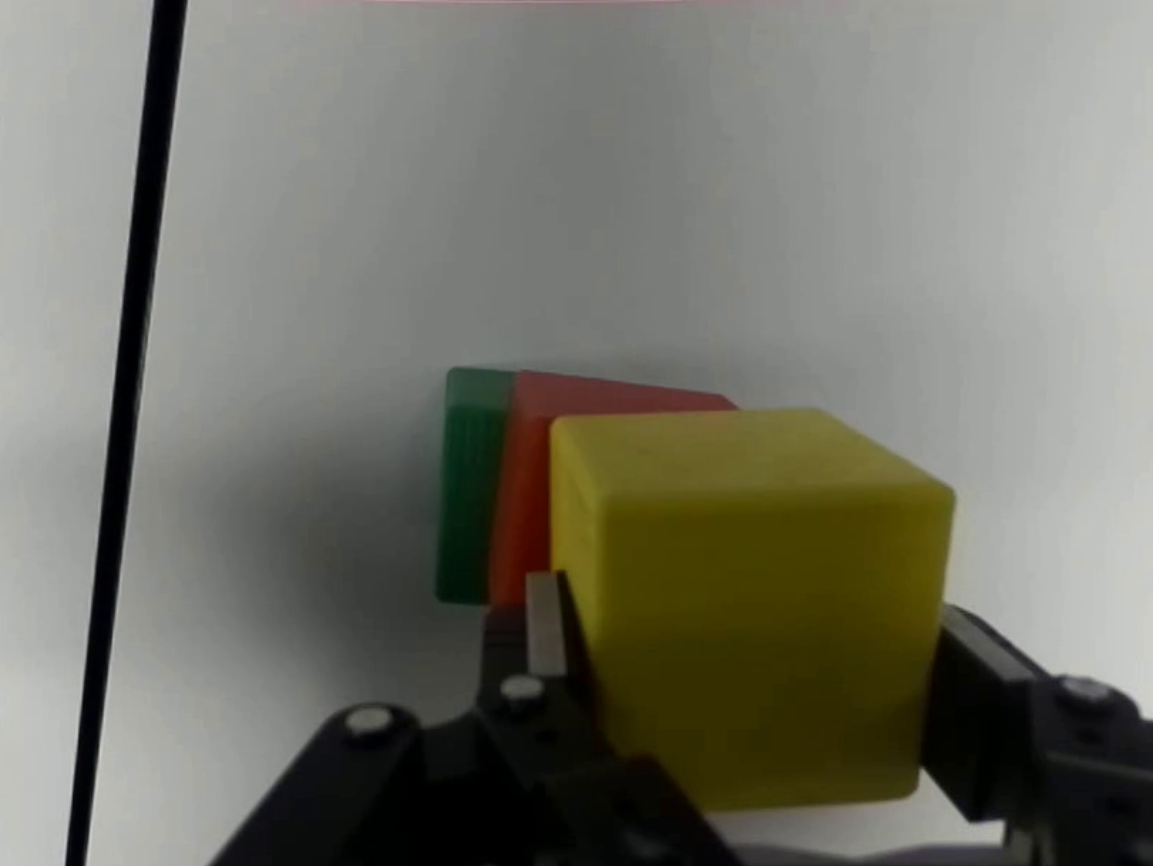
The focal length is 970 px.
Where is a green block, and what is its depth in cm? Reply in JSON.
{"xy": [478, 389], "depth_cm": 24.0}
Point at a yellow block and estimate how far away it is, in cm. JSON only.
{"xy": [750, 531], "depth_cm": 13.5}
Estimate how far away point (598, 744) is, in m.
0.114
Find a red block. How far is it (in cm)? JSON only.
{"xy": [528, 429], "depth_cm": 20.6}
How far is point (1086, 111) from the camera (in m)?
0.255
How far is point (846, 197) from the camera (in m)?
0.259
